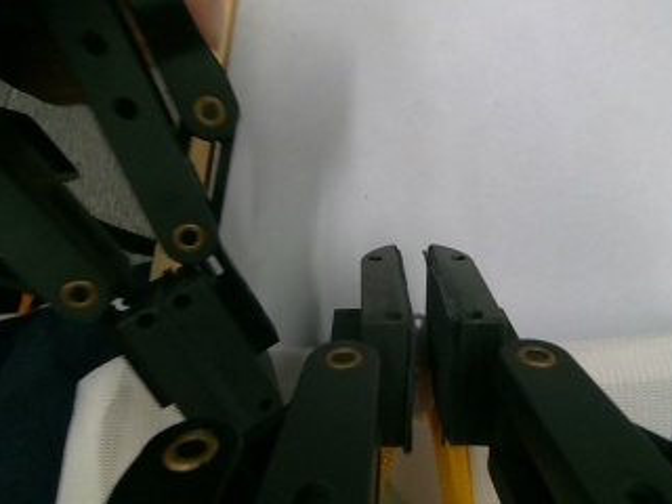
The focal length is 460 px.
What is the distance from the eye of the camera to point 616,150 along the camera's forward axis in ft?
0.44

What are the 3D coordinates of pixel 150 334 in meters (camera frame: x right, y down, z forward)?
(-0.033, 0.015, 0.085)

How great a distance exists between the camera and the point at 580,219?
127 mm

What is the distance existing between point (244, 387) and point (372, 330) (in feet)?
0.12

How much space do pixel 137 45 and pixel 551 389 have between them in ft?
0.27

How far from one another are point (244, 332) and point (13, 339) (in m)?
0.17

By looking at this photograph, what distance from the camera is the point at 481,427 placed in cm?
6.9

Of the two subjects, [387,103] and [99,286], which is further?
[387,103]

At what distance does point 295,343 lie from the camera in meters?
0.12

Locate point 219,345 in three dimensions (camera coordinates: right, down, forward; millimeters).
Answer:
(-22, 18, 88)

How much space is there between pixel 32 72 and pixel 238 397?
7.2 cm

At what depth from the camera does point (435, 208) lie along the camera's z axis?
0.13 m

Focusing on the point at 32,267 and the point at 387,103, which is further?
the point at 387,103

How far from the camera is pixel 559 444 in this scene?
0.149 feet

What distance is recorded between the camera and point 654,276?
119mm

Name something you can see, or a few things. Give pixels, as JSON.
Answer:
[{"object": "orange strip", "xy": [452, 469]}]

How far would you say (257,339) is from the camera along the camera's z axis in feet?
0.32

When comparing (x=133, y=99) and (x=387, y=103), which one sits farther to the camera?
(x=387, y=103)
